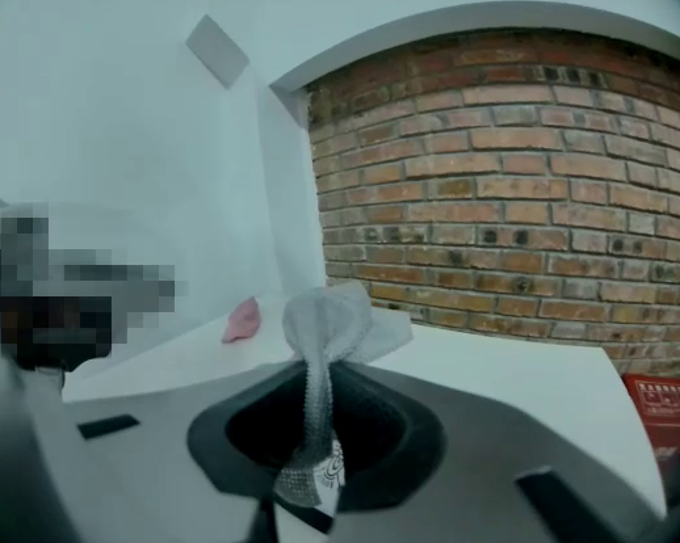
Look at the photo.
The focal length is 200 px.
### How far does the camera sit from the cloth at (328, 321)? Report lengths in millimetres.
116 millimetres

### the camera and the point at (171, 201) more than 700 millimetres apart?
No

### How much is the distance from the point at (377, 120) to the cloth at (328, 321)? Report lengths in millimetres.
600 millimetres

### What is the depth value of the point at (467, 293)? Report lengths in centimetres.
49.8 centimetres

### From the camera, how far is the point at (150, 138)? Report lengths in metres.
0.315 metres

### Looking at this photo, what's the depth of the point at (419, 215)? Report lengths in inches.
20.1 inches

